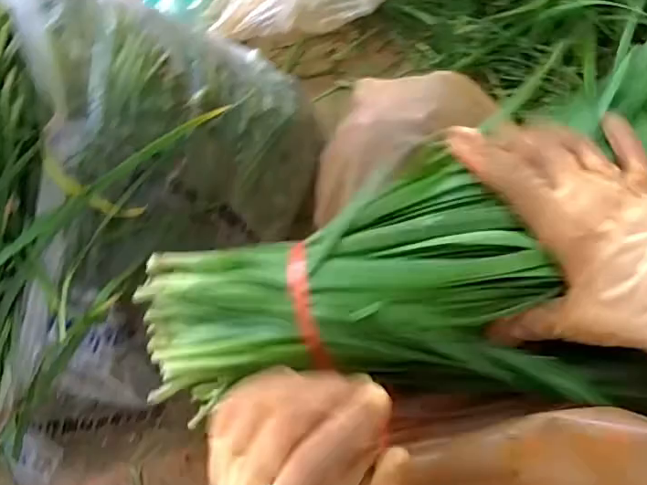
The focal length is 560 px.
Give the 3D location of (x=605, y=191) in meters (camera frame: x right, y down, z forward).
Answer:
(0.136, -0.028, 0.248)

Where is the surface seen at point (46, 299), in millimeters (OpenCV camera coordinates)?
(-229, 40, 417)

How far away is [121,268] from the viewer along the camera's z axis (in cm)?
47.0

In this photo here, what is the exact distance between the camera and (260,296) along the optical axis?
0.294 m

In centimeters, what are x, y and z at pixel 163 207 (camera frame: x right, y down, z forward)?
(-15.0, -3.4, 50.9)

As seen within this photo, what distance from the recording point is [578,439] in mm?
231

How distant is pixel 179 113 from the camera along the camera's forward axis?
50.8 centimetres

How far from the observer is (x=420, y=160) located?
32.8 cm

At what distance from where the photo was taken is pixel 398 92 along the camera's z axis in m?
0.360

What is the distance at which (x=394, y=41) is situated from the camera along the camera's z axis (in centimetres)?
76.5

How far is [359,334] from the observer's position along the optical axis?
0.276m

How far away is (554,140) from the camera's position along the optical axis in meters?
0.277
